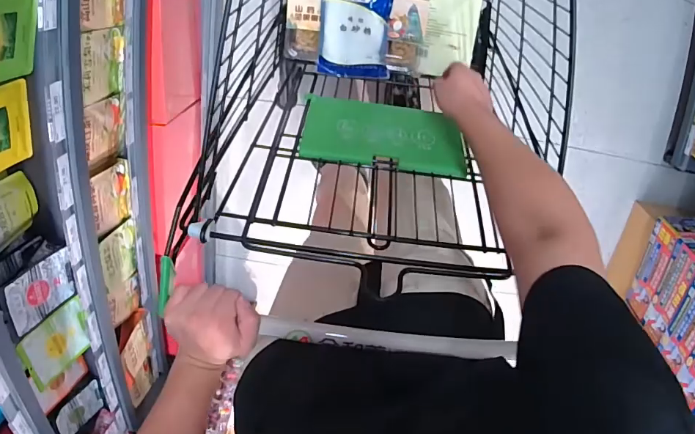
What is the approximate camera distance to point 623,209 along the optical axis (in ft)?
4.927

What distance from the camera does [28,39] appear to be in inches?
21.36

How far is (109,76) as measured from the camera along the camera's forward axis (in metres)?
0.791

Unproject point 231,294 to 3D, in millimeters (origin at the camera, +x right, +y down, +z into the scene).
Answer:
(-139, 96, 528)

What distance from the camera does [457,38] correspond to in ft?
2.683

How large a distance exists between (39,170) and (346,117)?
1.833ft

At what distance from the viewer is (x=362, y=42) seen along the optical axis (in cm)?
76.6

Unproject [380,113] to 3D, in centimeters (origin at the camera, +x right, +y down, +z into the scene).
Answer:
(5.7, -17.1, 73.7)

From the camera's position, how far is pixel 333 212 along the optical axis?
45.68 inches

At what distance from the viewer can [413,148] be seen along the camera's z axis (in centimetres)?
68.1

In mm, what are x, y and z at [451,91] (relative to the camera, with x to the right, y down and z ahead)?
(159, -183, 641)

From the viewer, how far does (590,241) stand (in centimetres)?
39.3

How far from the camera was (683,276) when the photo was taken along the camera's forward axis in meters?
1.105

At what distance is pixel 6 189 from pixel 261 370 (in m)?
0.545
